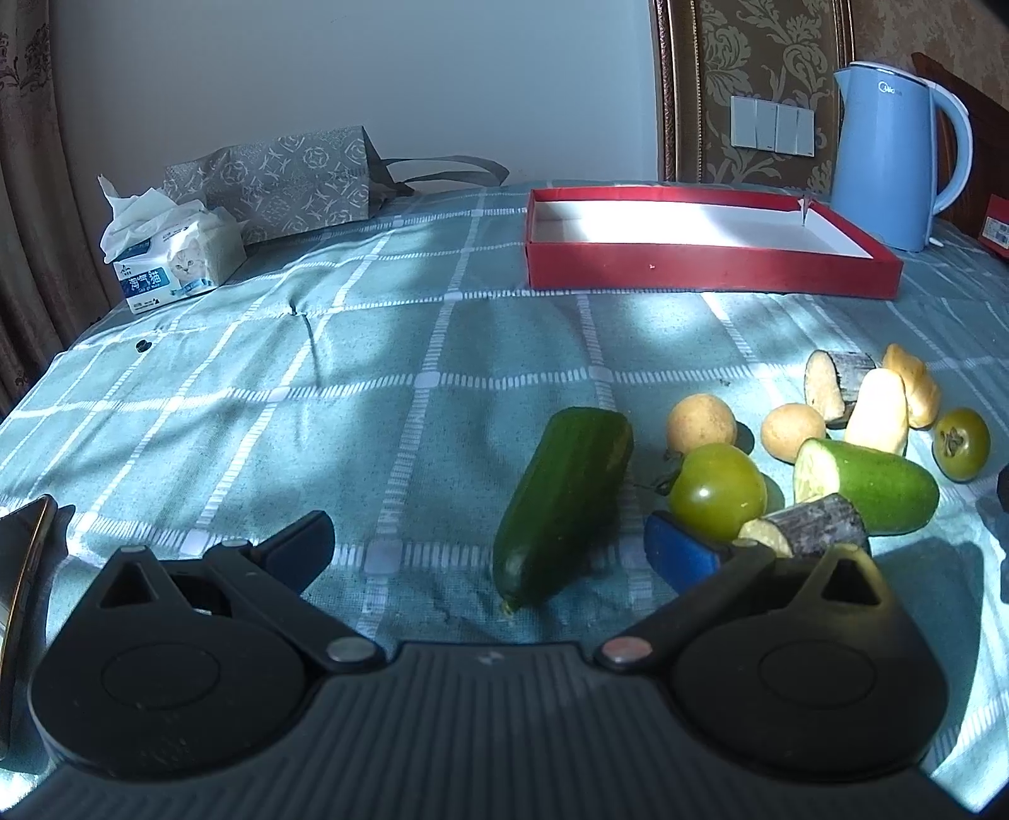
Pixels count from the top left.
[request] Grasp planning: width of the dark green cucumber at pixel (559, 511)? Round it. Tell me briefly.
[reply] Just about 3 centimetres.
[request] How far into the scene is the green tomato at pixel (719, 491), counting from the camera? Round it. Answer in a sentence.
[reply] That's 13 centimetres.
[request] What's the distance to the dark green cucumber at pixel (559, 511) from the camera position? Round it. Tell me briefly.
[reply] Roughly 14 centimetres.
